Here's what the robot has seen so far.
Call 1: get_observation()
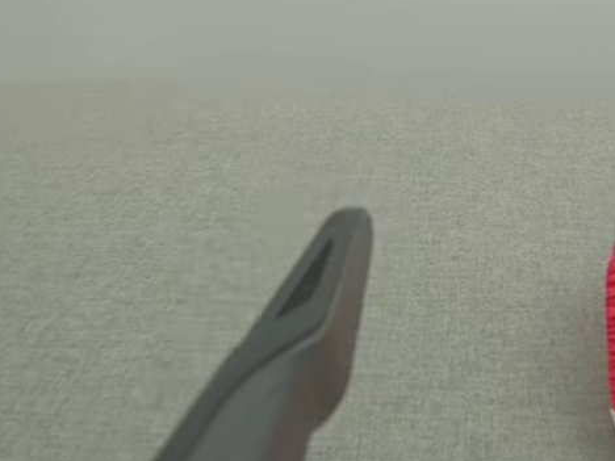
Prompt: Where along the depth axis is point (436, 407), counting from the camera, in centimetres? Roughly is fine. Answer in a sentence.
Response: Seen from the camera, point (436, 407) lies at a depth of 21 centimetres.

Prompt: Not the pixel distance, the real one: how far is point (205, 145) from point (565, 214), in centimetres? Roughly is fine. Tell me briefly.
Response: The distance separating point (205, 145) and point (565, 214) is roughly 20 centimetres.

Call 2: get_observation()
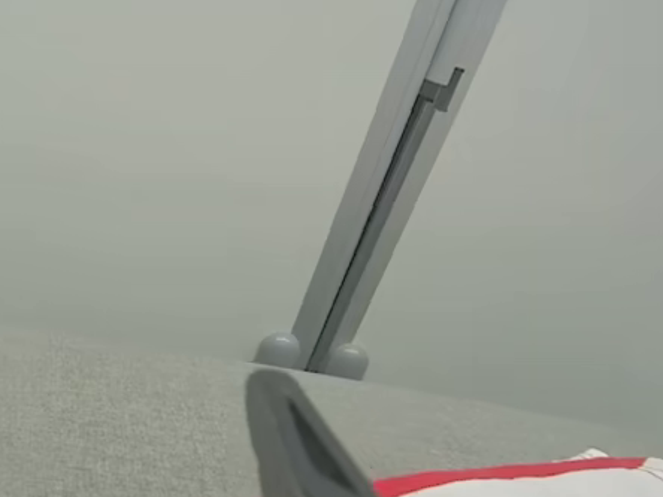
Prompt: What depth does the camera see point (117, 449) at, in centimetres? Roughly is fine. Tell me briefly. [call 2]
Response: The distance from the camera to point (117, 449) is 28 centimetres.

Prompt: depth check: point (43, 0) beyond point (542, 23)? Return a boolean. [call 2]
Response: False

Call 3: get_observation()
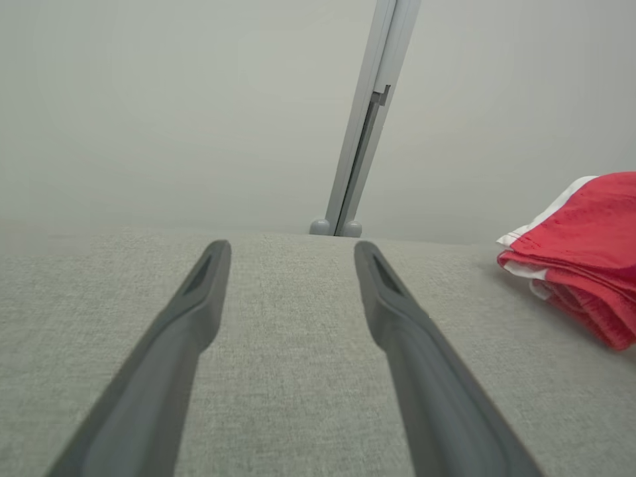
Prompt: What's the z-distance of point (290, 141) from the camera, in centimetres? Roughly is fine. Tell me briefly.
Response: Point (290, 141) is at a depth of 56 centimetres.

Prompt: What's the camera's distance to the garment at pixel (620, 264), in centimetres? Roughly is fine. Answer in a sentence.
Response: The camera sees the garment at pixel (620, 264) at a depth of 24 centimetres.

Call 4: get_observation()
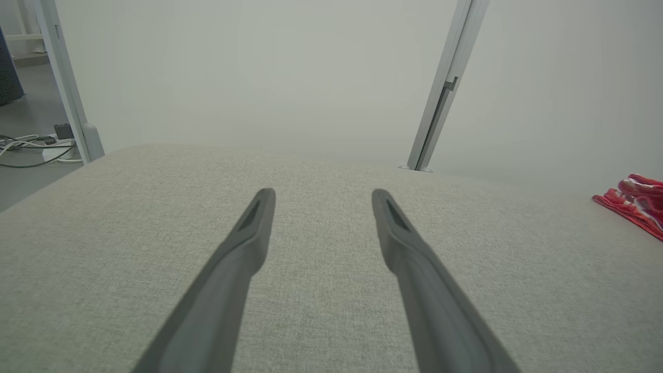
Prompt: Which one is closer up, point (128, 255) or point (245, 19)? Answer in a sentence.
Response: Comparing point (128, 255) and point (245, 19), the smaller distance from the camera belongs to point (128, 255).

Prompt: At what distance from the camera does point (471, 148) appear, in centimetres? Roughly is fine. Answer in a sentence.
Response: The estimated depth of point (471, 148) from the camera is 74 centimetres.

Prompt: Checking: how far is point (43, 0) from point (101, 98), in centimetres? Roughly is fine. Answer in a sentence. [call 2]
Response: In the real scene, point (43, 0) and point (101, 98) are separated by 8 centimetres, point to point.

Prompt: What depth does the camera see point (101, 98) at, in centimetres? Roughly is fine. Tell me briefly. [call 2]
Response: The range from the camera to point (101, 98) is 58 centimetres.

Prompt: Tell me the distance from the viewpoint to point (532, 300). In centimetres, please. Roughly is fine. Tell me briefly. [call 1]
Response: The depth at point (532, 300) is 24 centimetres.

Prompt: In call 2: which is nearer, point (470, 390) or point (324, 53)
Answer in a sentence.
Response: In the comparison between point (470, 390) and point (324, 53), the closer to the camera is point (324, 53).

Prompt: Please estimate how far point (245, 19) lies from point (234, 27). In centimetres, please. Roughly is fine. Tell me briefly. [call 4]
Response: The distance from point (245, 19) to point (234, 27) is 3 centimetres.

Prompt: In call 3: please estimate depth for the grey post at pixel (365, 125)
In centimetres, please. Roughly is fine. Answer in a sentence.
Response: The depth of the grey post at pixel (365, 125) is 59 centimetres.

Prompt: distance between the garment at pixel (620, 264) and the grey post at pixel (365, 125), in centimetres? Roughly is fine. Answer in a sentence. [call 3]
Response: The straight-line distance between the garment at pixel (620, 264) and the grey post at pixel (365, 125) is 44 centimetres.

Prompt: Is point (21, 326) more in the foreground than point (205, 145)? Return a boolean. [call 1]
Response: True

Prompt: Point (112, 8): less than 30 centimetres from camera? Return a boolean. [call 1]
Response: False

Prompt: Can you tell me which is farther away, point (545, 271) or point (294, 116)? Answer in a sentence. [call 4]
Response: Between point (545, 271) and point (294, 116), the greater distance from the camera belongs to point (294, 116).

